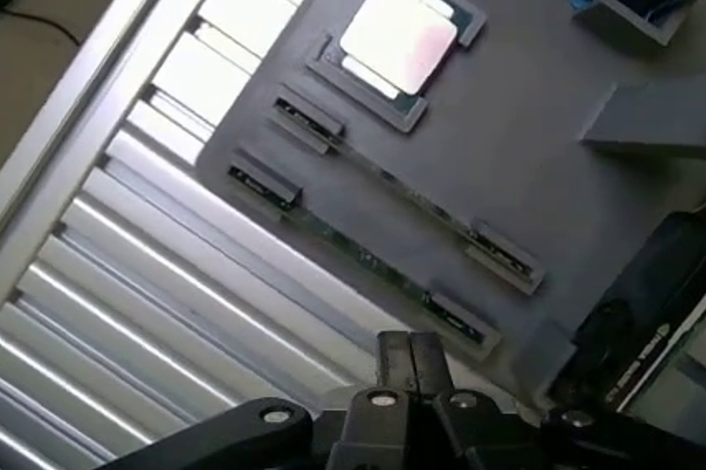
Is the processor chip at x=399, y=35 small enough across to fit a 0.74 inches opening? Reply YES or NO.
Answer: NO
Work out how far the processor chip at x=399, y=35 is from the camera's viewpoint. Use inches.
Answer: about 11.4 inches
